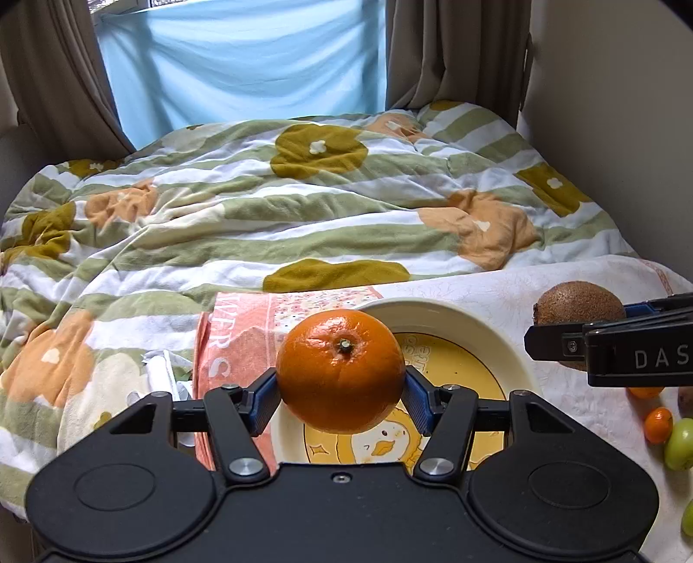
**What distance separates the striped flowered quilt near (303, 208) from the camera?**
Its depth is about 68.1 centimeters.

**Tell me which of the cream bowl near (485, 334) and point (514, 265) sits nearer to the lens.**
The cream bowl near (485, 334) is closer.

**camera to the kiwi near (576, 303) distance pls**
Roughly 13.1 centimeters.

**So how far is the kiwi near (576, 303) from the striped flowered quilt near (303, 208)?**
Around 61.9 centimeters.

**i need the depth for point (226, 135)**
About 87.7 centimeters from the camera.

